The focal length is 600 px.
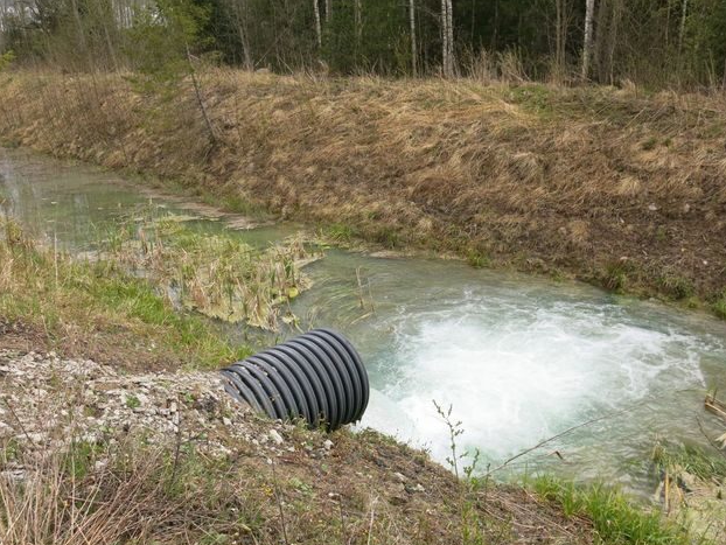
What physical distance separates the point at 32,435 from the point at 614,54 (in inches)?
588

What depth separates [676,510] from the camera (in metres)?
4.26

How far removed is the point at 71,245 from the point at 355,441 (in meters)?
7.90

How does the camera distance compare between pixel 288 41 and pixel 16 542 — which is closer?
pixel 16 542

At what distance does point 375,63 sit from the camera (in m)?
17.4

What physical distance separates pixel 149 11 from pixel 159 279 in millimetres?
8166

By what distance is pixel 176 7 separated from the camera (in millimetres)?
13398

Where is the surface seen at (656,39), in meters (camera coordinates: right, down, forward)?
(7.05, -5.60, 14.27)

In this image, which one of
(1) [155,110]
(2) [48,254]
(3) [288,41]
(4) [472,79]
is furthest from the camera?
(3) [288,41]

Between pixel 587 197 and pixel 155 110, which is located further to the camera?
pixel 155 110

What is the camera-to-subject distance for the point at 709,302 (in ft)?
26.6

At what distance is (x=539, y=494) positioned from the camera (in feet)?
14.1

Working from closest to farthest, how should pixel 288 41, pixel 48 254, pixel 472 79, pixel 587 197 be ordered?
pixel 48 254 → pixel 587 197 → pixel 472 79 → pixel 288 41

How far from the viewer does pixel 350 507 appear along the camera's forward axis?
320cm

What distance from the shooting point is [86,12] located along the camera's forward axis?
27766mm

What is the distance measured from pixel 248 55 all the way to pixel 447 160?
14.3 m

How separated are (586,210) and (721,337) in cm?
346

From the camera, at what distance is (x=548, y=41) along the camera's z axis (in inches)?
673

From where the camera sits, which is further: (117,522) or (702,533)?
(702,533)

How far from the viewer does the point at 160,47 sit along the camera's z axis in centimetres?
1372

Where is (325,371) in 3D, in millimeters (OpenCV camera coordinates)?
(-292, 764, 4593)

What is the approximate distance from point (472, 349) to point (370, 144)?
7754 mm

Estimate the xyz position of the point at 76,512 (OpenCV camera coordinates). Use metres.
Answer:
(-1.10, 0.92, 2.30)
